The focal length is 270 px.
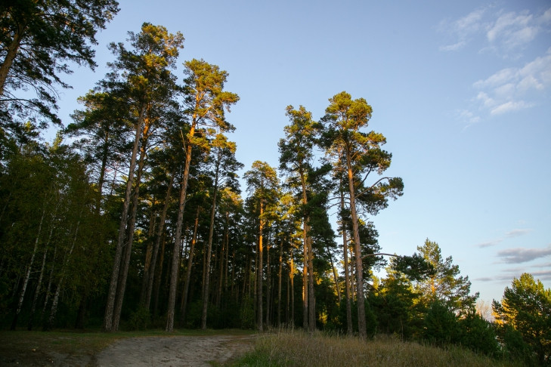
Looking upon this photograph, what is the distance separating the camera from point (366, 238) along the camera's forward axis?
23203mm

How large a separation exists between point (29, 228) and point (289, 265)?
32.0m

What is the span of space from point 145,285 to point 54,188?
40.1ft

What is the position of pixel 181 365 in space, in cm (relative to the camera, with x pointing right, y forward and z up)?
(-272, 784, -530)

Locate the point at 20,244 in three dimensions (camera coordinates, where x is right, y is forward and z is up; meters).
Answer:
(-11.31, 11.95, -2.69)

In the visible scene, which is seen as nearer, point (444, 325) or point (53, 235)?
point (53, 235)

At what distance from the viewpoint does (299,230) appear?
2800 cm

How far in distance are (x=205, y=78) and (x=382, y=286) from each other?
122ft

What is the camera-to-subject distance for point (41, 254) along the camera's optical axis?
1327cm

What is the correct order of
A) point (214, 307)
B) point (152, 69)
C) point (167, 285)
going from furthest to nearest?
point (167, 285) → point (214, 307) → point (152, 69)

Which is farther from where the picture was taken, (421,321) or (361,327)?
(421,321)

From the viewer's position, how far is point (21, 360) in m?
6.30

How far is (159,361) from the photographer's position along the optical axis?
7.99 m

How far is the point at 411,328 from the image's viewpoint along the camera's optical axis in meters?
29.7

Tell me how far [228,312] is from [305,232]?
14.4 metres

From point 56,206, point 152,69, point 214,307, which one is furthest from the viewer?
point 214,307

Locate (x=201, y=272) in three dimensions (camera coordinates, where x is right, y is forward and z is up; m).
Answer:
(-11.00, 40.09, -13.19)

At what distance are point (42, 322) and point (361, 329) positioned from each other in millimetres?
18326

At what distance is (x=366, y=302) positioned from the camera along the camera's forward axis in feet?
75.6

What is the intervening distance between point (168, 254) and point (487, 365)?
33682mm

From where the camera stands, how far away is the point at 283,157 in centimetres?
2145

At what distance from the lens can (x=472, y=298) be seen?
34469 millimetres

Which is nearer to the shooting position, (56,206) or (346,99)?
(56,206)
